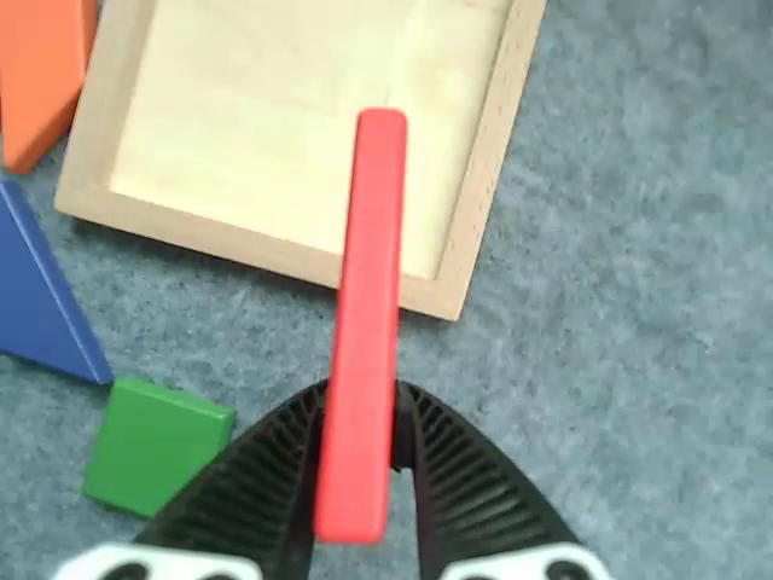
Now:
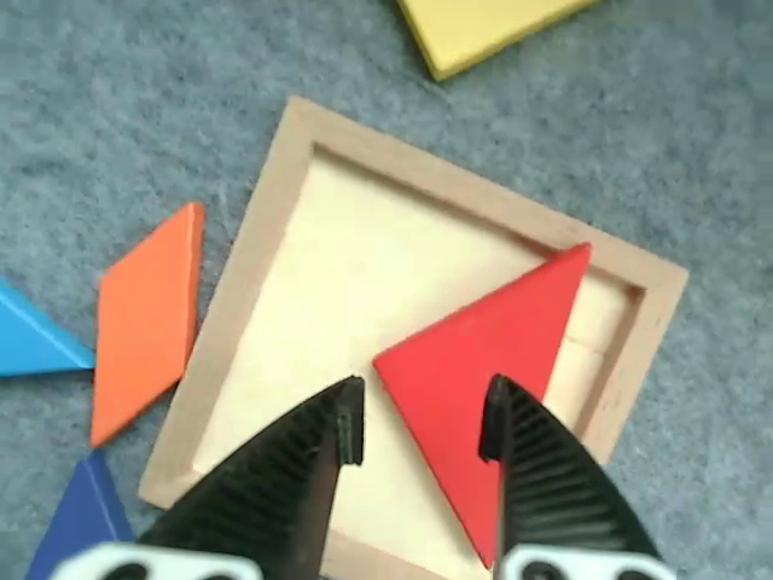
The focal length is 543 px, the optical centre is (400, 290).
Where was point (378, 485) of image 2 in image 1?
[300, 179]
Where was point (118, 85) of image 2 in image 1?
out of view
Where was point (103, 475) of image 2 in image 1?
[22, 204]
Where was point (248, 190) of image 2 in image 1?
out of view
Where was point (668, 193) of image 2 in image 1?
out of view
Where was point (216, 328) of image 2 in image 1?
[112, 27]
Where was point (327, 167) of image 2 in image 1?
out of view
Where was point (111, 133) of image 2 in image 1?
out of view
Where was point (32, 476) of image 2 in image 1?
out of view
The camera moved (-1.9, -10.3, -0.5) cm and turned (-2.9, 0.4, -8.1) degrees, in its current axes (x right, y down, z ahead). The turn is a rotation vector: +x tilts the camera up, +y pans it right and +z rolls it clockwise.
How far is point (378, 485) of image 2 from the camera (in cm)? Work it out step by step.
Same point in image 1: (300, 179)
Lens distortion: small
Corrected for the turn = (300, 179) rotated by (2.9, -0.4, 8.1) degrees = (314, 136)
Shift in y = 136 - 485 = -349 px
Pixels from centre = 136 - 290 = -154 px
Depth = (focal length * move down - pixels from centre * move ahead) / shift = (543 * (-10.3) - (-154) * (-0.5)) / (-349) = (-5592.9 - 77) / (-349) = -5669.9 / (-349) = 16.2 cm
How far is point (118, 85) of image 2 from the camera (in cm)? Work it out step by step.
Same point in image 1: out of view, so can't triangulate
Estimated depth: about 15.9 cm
